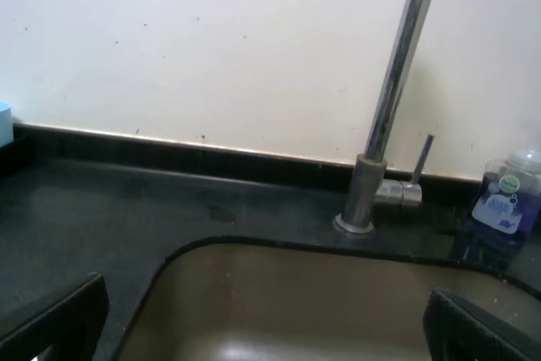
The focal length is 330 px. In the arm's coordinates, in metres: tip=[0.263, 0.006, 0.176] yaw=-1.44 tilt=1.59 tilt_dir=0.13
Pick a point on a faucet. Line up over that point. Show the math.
Faucet: pixel (371, 189)
Where the gripper would land: below the image
Offset right in the image ≈ 0.132 m
Offset up in the image ≈ 0.279 m
Image right, in the arm's axes = (cos(yaw), sin(yaw)) = (cos(-1.44), sin(-1.44)) = (0.130, -0.991)
Image up, in the arm's axes = (-sin(yaw), cos(yaw)) = (0.991, 0.130)
Move = offset right * image right + offset up * image up = 0.132 * (0.130, -0.991) + 0.279 * (0.991, 0.130) = (0.294, -0.095) m
New position = tip + move = (0.263, 0.006) + (0.294, -0.095) = (0.557, -0.089) m
Length of the move = sqrt(0.294^2 + (-0.095)^2) = 0.309 m
Lined up before the move (within 0.02 m)? 0.309 >= 0.02, so no
